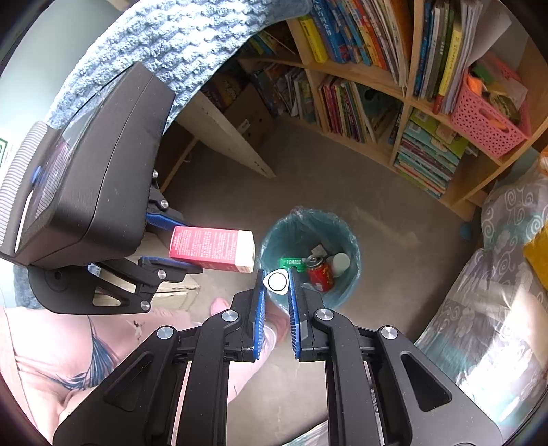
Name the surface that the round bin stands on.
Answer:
A plain grey-brown floor.
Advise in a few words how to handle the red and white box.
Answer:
Grip its sides gently to avoid crushing.
what depth is the spot at (340, 58) at
Answer:
~39.6 cm.
At what distance from the camera does the box near (212, 249) appear?
Answer:
~15.6 cm.
Nearer to camera: the red can near (320, 274), or the point near (276, 281)?
Answer:
The point near (276, 281).
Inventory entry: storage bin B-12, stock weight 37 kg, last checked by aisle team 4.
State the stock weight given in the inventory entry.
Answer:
The stock weight is 37 kg.
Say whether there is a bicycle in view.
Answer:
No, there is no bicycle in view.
